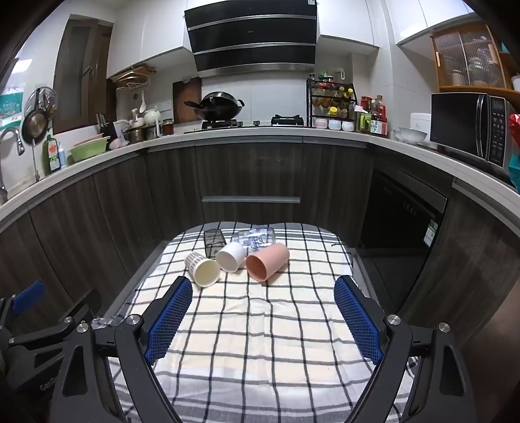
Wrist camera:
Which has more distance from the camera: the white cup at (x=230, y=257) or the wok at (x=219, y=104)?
the wok
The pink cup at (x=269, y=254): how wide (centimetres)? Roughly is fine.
7 centimetres
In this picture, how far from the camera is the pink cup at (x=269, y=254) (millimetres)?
487 millimetres
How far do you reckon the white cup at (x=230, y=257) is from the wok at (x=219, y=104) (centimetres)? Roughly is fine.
100 centimetres
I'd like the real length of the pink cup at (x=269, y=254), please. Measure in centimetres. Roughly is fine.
12 centimetres
